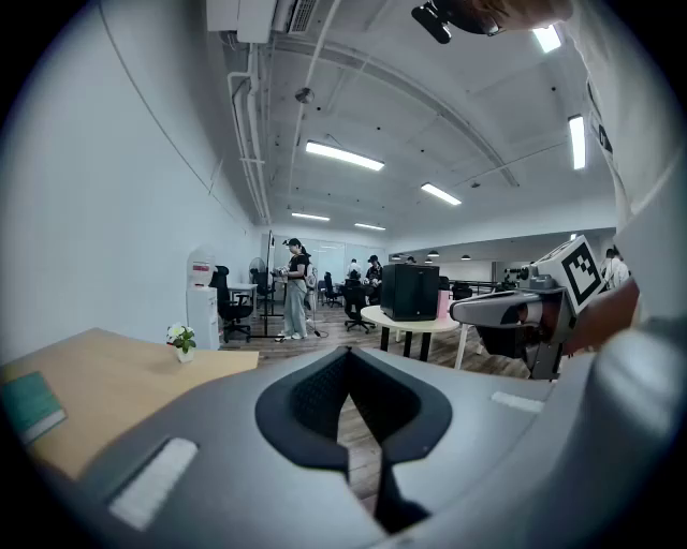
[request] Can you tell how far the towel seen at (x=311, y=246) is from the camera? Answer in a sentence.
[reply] I don't see any towel in this image.
[request] Quick one: the spot at pixel (x=365, y=250) nearer the lens than the spot at pixel (x=405, y=351)? Answer yes or no.
[reply] no
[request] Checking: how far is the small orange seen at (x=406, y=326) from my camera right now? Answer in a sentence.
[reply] I don't see any small orange in this image.
